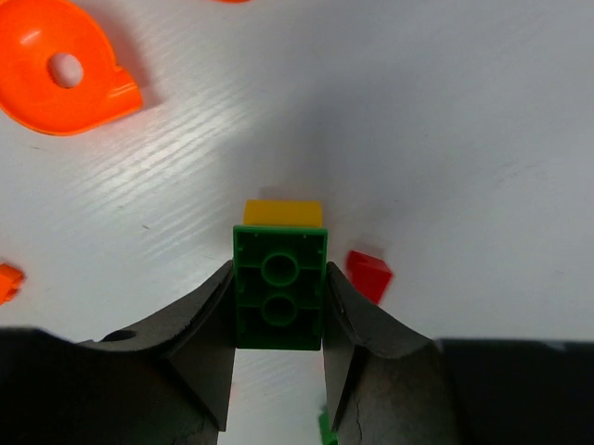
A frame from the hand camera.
distance camera the spot at (31,74)
(Unit: m)
=> 0.133 m.
Is the spot at (303,222) out past 0.3 m from the camera? Write 1 for yes and 0 for no.
=> 0
In this picture, how far from the camera is the spot at (15,188)? (Unit: m)
=> 0.156 m.
